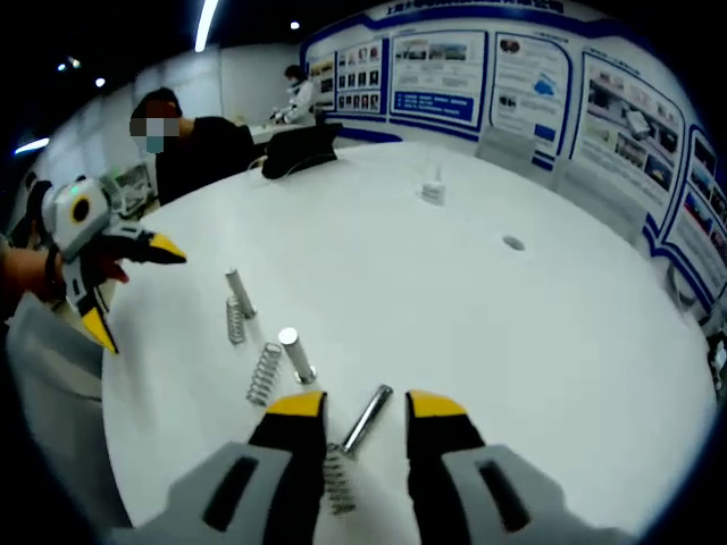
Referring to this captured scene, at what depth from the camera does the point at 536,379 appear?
0.16m

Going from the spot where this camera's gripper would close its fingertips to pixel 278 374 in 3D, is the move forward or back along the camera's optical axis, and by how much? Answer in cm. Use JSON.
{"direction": "forward", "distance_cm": 4.7}

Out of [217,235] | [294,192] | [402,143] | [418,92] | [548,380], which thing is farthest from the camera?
[418,92]

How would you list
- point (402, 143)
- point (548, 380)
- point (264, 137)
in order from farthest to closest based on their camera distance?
point (264, 137), point (402, 143), point (548, 380)

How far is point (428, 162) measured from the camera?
0.65 meters

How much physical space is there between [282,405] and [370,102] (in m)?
3.28

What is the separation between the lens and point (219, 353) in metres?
0.18

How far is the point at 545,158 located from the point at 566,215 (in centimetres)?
139.3

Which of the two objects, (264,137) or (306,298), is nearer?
(306,298)

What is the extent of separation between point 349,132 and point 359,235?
11.104 ft

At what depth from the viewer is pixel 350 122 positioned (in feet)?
9.50

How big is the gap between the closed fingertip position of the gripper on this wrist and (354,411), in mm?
45

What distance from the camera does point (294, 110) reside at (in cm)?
184.9

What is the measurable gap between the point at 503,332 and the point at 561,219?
1.528ft

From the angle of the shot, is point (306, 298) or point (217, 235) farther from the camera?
point (217, 235)

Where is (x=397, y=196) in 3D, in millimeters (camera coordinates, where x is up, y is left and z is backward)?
(156, -55, -428)

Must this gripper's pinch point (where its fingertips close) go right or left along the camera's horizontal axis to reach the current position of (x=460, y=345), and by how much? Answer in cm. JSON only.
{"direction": "right", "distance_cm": 7.8}

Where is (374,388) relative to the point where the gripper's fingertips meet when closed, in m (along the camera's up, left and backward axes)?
(-0.020, -0.001, -0.041)

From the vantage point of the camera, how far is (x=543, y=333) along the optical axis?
0.20 m

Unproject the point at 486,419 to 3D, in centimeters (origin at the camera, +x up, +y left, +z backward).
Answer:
(-10.6, -9.0, -14.3)

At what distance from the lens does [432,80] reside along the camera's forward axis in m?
1.66

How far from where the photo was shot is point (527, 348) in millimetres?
188

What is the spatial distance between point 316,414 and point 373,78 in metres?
3.29

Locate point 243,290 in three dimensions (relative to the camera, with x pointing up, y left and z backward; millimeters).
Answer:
(-9, 111, -195)

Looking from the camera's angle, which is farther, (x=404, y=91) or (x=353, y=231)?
(x=404, y=91)

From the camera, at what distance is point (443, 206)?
0.41m

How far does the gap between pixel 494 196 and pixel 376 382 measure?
0.50 m
